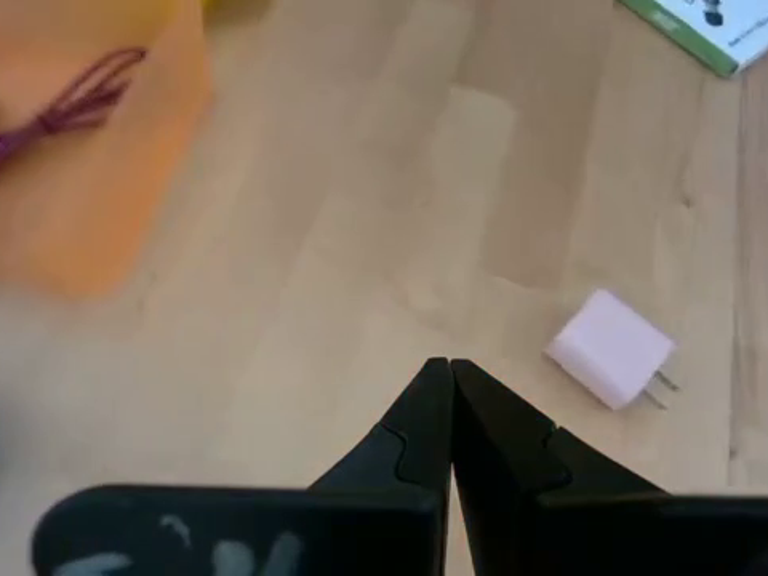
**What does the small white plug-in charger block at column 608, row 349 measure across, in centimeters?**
4 centimeters

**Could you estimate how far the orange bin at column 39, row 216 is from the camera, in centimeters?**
28 centimeters

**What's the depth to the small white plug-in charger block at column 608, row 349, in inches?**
9 inches

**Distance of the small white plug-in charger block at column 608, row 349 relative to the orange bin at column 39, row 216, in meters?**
0.30 meters

